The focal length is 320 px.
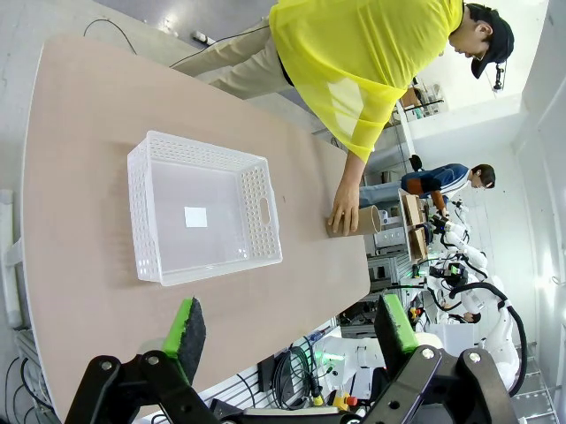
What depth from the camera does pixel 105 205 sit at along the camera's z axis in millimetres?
408

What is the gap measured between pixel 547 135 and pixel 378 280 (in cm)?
268.2

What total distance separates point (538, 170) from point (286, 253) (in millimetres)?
4223

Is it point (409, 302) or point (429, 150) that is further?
point (429, 150)

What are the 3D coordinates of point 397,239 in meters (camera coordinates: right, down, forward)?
(1.125, 0.227, 2.999)

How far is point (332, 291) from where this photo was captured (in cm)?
93.9

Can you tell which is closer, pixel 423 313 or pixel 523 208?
pixel 423 313

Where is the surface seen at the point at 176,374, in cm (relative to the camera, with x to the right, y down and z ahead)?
(-4.2, 6.2, 11.0)

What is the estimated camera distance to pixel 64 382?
295 millimetres

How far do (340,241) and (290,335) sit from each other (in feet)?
1.375

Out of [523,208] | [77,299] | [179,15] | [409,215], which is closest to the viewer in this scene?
[77,299]

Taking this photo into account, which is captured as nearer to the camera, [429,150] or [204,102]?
[204,102]

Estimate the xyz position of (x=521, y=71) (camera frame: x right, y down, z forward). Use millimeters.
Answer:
(3238, -1976, 3147)

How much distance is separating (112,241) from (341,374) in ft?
3.234

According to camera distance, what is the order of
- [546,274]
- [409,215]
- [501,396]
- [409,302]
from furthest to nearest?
[546,274] → [409,302] → [409,215] → [501,396]

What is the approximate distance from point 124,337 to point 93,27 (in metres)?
1.581

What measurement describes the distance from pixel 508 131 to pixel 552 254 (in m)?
1.825

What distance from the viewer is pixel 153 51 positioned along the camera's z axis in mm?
1556

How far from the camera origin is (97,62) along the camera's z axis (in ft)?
1.361

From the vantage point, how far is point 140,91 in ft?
1.595

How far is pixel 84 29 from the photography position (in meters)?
1.172

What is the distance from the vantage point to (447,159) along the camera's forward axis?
4.387 m

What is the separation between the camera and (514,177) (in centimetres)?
387.4
